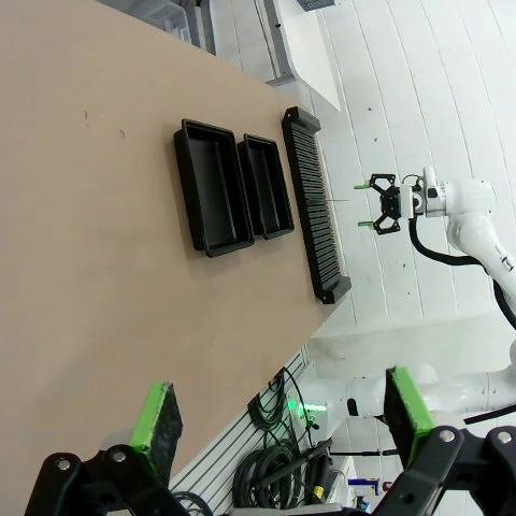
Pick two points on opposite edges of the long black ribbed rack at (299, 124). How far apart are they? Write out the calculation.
Real span ≈ 47.2 cm
Edges: (297, 107), (335, 303)
Span in the image = √((335 − 297)² + (303 − 107)²) = 200 px
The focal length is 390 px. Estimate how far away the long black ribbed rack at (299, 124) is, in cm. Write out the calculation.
Depth = focal length × real span ÷ span in the image = 390 × 47.2 ÷ 200 = 92.0 cm
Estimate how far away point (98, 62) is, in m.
0.37
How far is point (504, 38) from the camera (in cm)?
155.8
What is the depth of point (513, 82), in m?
1.60
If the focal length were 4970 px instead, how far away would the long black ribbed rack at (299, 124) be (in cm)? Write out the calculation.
Depth = focal length × real span ÷ span in the image = 4970 × 47.2 ÷ 200 = 1172.9 cm
